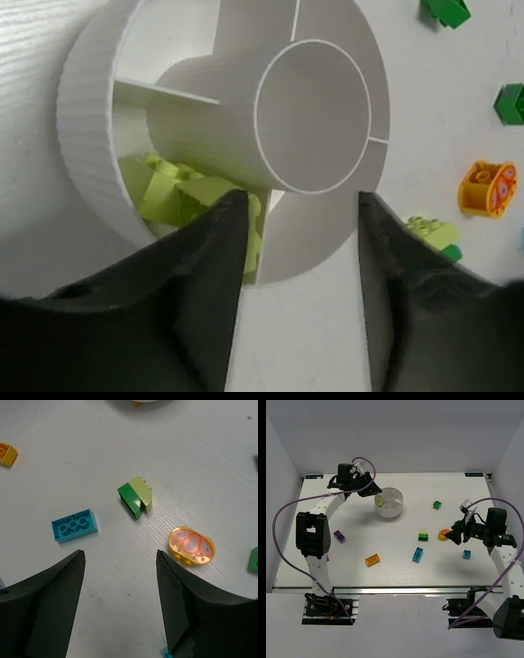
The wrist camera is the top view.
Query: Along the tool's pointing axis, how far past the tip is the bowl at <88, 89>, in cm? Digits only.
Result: 4.8
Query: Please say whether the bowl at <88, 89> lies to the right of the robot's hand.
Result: No
